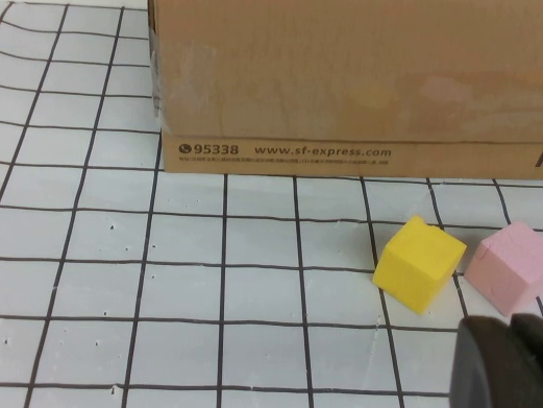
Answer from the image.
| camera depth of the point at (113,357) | 0.349 m |
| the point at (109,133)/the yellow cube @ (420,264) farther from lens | The point at (109,133) |
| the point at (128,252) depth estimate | 0.399 m |
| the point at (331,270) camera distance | 0.403 m |
